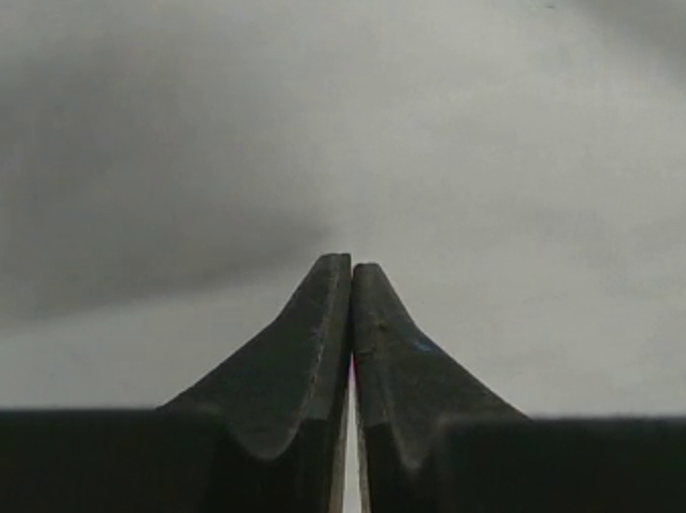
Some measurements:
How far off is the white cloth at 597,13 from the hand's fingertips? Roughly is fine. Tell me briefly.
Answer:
Measured at the fingertips, my distance to the white cloth at 597,13 is 7 centimetres.
